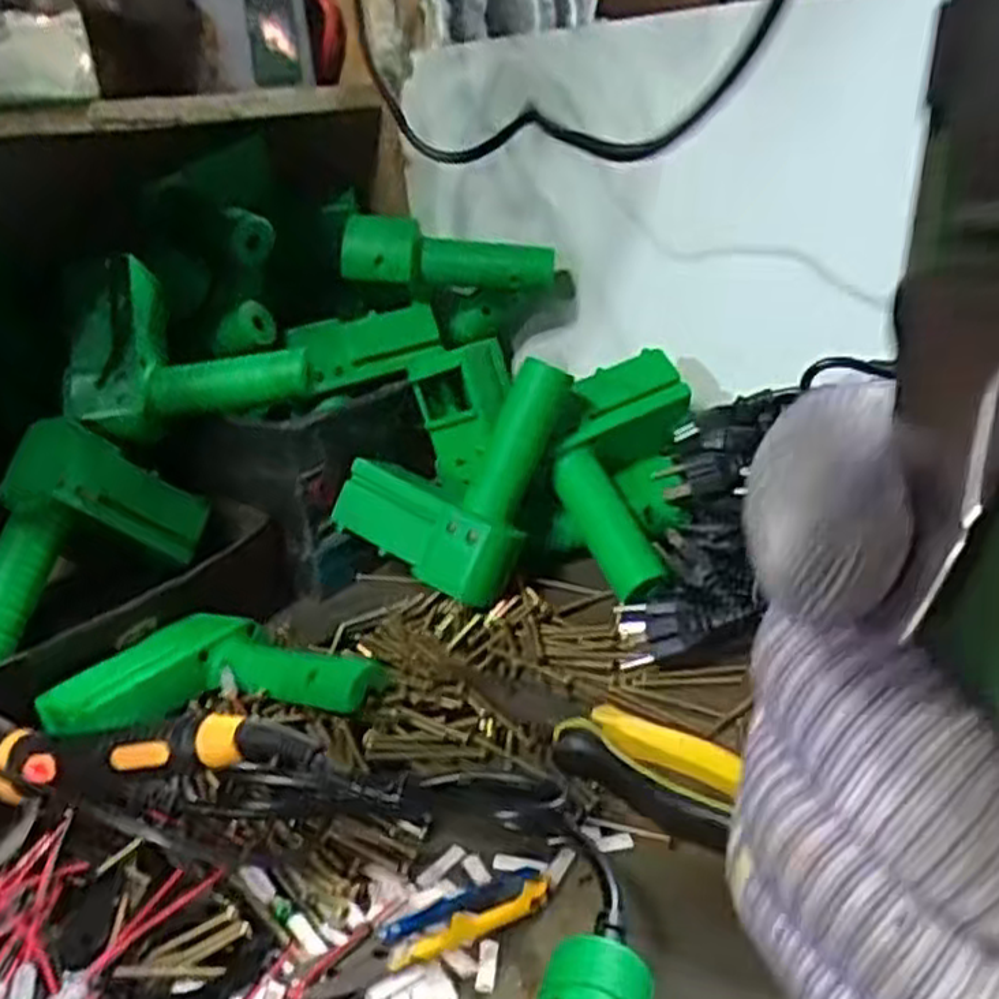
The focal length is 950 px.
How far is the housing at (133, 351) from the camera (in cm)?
60.8
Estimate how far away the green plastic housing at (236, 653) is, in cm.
50.0
